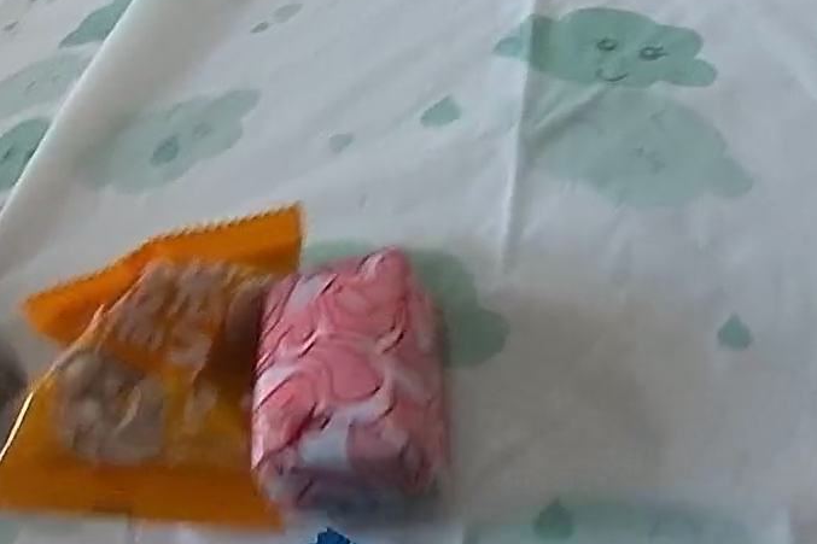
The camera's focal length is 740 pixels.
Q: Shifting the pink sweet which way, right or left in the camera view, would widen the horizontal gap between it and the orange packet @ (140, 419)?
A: right
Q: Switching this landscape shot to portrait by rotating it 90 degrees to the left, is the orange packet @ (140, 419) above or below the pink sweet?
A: below
